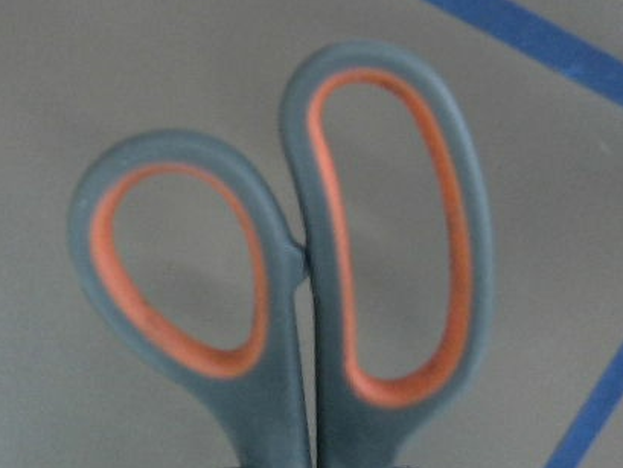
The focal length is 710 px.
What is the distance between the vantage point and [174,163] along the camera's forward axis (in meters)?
0.169

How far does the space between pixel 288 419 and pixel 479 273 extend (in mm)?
69

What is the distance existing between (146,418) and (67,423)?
23 mm

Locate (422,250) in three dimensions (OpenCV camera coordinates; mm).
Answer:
(31, 5, 204)

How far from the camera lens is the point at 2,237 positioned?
18.6 cm

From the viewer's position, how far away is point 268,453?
0.143m

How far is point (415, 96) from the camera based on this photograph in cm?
17.6

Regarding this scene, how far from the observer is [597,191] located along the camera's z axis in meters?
0.207

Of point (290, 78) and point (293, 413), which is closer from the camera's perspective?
point (293, 413)

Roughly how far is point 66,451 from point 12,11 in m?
0.123

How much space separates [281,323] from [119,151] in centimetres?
5.8

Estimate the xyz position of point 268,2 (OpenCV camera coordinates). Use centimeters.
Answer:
(-1.1, -5.9, 18.3)

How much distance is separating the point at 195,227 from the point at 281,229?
45 millimetres

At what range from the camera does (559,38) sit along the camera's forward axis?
19.6 centimetres

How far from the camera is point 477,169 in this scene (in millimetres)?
176

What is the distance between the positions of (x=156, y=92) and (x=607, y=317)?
0.480 feet

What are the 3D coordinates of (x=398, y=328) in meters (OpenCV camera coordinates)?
(0.025, 0.028, 0.208)

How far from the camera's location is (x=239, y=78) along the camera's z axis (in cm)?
18.6

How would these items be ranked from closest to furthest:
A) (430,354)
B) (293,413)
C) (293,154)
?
(293,413), (293,154), (430,354)

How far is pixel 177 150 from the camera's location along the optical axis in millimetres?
167

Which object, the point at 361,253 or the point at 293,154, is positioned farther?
the point at 361,253

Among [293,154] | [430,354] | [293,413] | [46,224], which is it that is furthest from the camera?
[430,354]

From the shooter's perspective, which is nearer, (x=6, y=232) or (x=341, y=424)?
(x=341, y=424)
